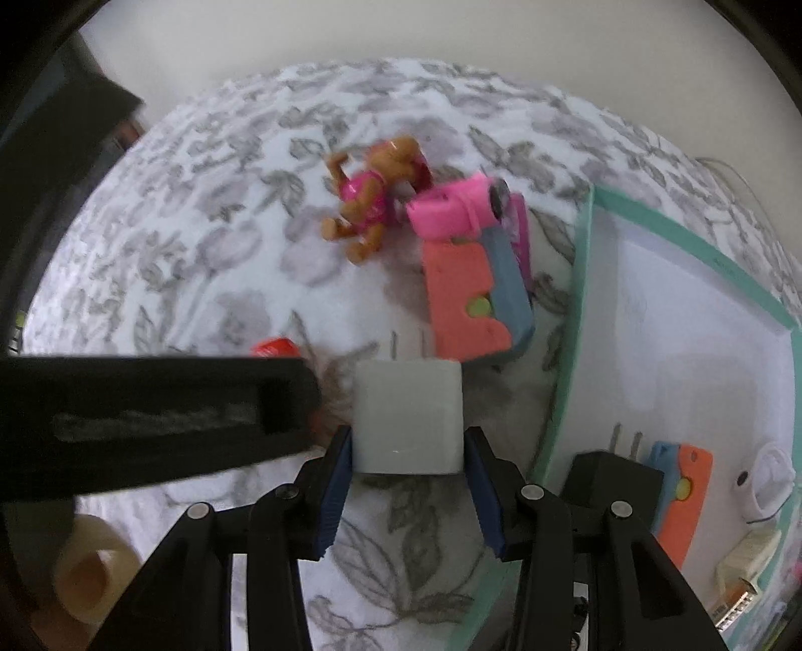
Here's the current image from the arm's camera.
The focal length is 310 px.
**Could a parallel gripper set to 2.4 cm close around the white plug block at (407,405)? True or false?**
false

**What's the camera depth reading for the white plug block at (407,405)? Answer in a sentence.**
It's 10.5 cm away.

